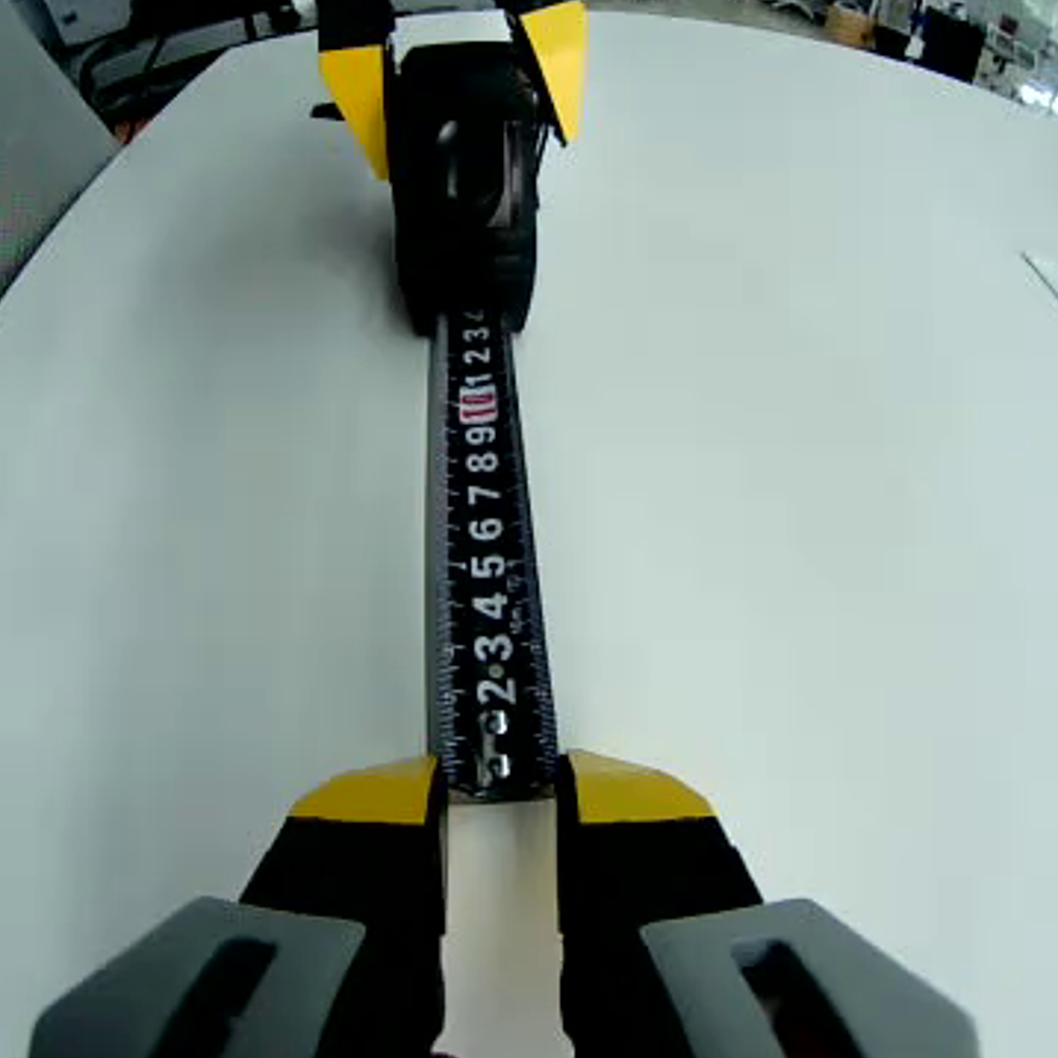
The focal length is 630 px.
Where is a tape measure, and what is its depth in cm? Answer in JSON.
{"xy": [496, 723], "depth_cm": 11.4}
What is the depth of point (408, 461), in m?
0.17
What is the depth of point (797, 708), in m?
0.13
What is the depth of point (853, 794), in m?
0.11
